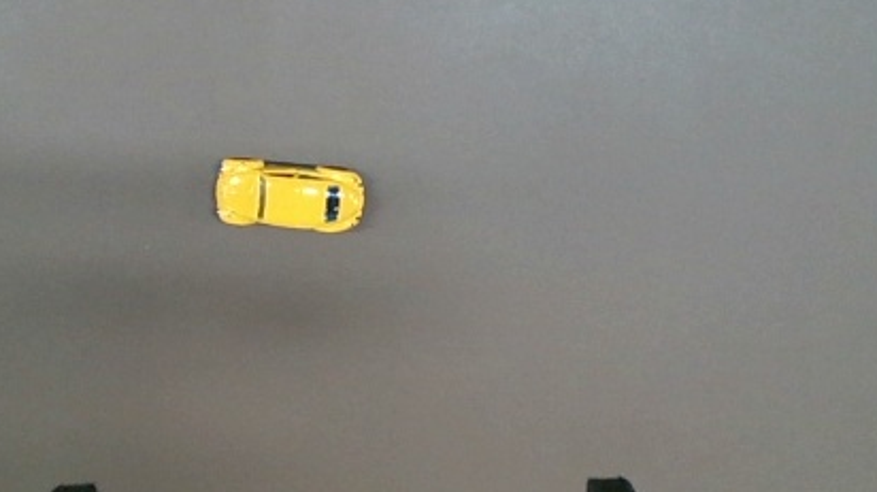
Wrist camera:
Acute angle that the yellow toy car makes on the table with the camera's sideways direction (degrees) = 2 deg
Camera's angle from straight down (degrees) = 13 deg
